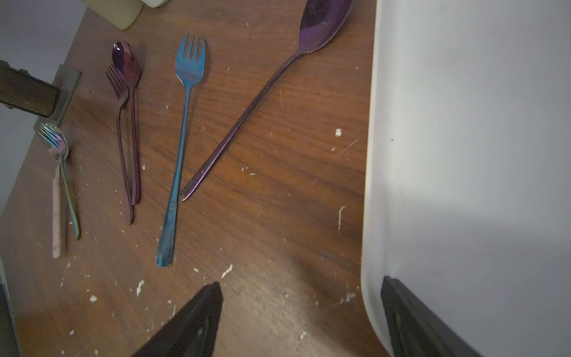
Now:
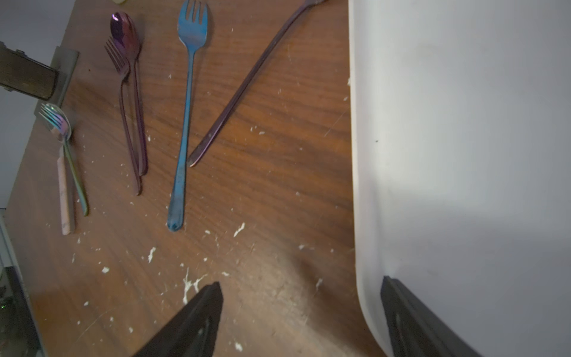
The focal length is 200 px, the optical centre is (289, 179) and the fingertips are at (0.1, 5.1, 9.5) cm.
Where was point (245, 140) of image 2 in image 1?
[236, 180]
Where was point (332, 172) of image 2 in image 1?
[319, 221]
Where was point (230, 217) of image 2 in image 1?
[218, 257]
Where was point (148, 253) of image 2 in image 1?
[136, 286]
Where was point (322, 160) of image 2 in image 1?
[310, 208]
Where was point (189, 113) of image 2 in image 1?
[183, 147]
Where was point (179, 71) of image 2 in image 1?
[176, 102]
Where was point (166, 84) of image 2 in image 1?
[163, 114]
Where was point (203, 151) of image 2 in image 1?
[195, 186]
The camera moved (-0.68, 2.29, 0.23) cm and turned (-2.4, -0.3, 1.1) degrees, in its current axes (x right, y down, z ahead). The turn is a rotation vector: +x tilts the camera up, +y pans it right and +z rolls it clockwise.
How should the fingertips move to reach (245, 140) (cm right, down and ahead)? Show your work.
Match in image 1: (236, 180)
Lens distortion: small, but non-square pixels can throw off triangulation
Estimated depth: about 15.7 cm
Right of the camera: about -3.4 cm
Down from the camera: about -2.8 cm
Offset = (right, down, depth) - fingertips = (-3.4, -2.8, 15.7) - (0.1, 5.1, 9.5) = (-3.5, -7.9, 6.2) cm
Between the fingers? no
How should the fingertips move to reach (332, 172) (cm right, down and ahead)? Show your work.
Match in image 1: (319, 221)
Lens distortion: small, but non-square pixels can throw off triangulation
Estimated depth: about 12.0 cm
Right of the camera = (x - centre x) * depth / focal length = (332 - 289) * 12.0 / 200 = 2.6 cm
Down from the camera = (y - centre y) * depth / focal length = (172 - 179) * 12.0 / 200 = -0.4 cm
Offset = (right, down, depth) - fingertips = (2.6, -0.4, 12.0) - (0.1, 5.1, 9.5) = (2.5, -5.5, 2.5) cm
Between the fingers? no
